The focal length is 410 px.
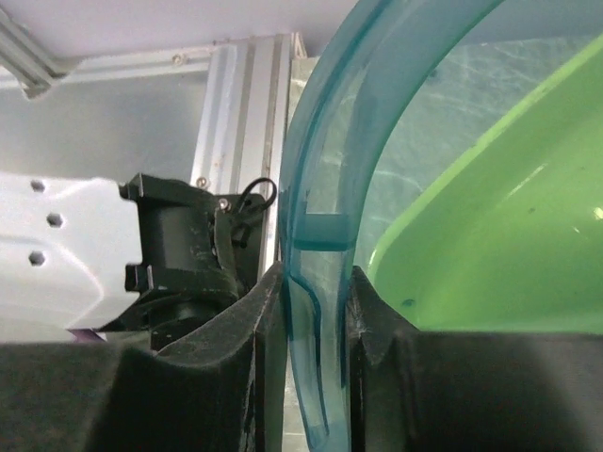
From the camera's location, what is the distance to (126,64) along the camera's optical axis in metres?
0.483

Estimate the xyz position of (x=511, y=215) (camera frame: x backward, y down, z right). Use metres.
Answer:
(-0.189, -0.005, 0.101)

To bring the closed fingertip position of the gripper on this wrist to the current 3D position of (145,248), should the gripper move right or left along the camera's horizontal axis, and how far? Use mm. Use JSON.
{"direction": "left", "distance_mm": 85}

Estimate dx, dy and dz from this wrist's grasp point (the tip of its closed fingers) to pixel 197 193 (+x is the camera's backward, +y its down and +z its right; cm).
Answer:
(-9.6, -3.7, -6.8)

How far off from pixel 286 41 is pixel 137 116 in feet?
0.592

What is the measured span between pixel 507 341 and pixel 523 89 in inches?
16.26

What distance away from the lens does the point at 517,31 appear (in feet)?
1.292

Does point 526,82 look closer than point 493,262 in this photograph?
No

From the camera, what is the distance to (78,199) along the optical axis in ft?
0.649

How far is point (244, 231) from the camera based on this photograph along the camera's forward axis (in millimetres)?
365

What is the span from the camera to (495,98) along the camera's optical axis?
1.222ft

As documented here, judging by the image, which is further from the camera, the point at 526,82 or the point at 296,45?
the point at 296,45

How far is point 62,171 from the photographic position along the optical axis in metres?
0.442

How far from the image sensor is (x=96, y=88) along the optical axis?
1.574 ft

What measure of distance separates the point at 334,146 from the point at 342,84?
0.057 feet

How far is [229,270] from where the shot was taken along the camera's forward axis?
0.242 meters

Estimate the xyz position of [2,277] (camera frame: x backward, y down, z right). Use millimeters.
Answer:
(-173, 20, -119)

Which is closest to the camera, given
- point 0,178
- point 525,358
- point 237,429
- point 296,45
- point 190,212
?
point 525,358

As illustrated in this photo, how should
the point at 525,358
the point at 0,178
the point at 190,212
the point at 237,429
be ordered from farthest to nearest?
the point at 190,212 → the point at 0,178 → the point at 237,429 → the point at 525,358

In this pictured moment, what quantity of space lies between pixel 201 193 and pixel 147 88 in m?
0.277

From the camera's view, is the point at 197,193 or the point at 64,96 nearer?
the point at 197,193

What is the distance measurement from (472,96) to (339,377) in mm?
340

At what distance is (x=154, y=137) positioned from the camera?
43.6 cm

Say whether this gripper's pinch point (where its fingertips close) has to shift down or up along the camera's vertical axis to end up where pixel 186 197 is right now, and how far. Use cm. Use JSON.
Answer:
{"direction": "up", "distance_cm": 3.4}

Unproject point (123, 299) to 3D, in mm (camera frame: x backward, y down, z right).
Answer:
(-197, 34, -82)

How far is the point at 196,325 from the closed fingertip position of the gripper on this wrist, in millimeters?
103

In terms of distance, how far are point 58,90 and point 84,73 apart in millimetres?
34
